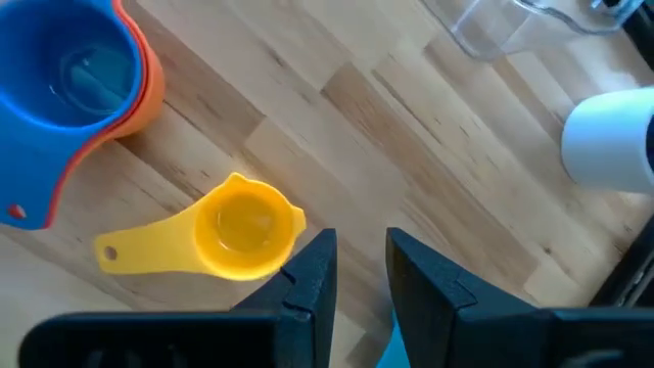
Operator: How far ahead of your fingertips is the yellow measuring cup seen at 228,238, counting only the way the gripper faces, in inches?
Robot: 5.3 in forward.
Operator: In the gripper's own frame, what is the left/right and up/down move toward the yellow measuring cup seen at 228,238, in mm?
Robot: Move 94 mm left and 76 mm down.
